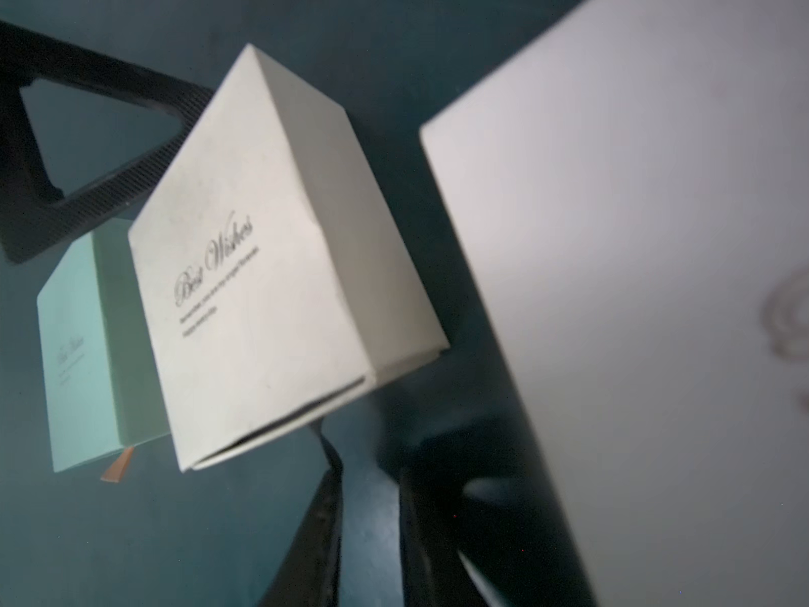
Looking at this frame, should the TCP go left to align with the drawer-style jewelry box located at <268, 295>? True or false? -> true
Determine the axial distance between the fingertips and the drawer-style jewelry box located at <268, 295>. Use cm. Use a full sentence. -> The axial distance from the jaws to the drawer-style jewelry box located at <268, 295> is 1.1 centimetres.
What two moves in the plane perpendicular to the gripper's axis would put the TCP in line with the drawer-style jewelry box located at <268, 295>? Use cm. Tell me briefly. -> It's 2.6 centimetres left and 5.3 centimetres up.
